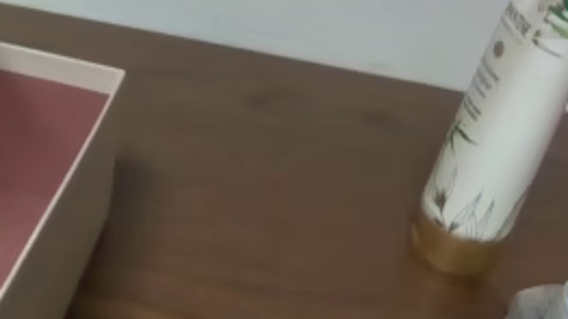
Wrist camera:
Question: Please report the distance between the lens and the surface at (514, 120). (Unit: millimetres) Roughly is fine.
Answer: 357 mm

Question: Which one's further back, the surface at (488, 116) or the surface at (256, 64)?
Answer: The surface at (256, 64)

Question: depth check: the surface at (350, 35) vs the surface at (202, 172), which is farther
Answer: The surface at (350, 35)

